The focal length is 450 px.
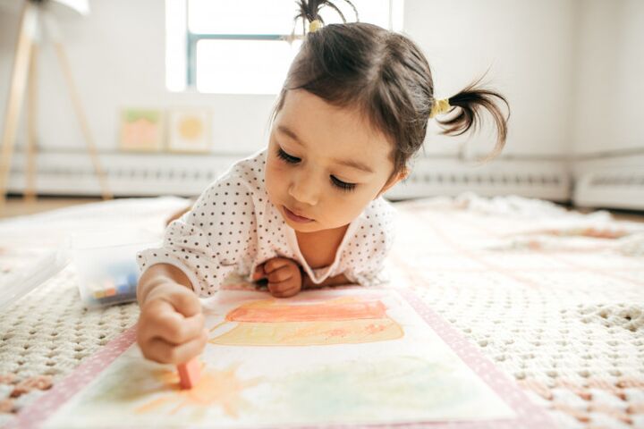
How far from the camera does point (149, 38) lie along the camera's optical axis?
263 cm

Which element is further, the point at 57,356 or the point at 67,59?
the point at 67,59

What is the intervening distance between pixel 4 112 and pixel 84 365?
2852 millimetres

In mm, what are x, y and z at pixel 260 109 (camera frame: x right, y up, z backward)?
(-363, 623, -2668)

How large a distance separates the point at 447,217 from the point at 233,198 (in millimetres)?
1374

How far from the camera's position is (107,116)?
263cm

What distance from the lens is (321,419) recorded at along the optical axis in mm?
311

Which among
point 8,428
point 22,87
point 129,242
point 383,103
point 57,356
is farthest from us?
point 22,87

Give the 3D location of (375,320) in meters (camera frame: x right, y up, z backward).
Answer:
(0.06, -0.12, -0.52)

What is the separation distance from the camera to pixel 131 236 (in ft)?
2.35

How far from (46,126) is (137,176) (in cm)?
59

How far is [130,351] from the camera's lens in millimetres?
420

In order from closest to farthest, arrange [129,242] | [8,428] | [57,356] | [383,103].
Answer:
[8,428] → [57,356] → [383,103] → [129,242]

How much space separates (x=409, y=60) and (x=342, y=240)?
289 millimetres

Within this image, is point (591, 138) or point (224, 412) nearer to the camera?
point (224, 412)

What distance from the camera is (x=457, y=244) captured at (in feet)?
3.92

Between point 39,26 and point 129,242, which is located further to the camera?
point 39,26

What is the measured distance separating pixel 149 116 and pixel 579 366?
2636 millimetres

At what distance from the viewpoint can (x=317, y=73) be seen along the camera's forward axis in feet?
1.70

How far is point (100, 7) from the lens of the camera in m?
2.61

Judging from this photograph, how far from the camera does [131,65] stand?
2.64 meters

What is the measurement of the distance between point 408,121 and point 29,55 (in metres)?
2.57

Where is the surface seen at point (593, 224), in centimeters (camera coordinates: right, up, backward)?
(79, -3, -130)
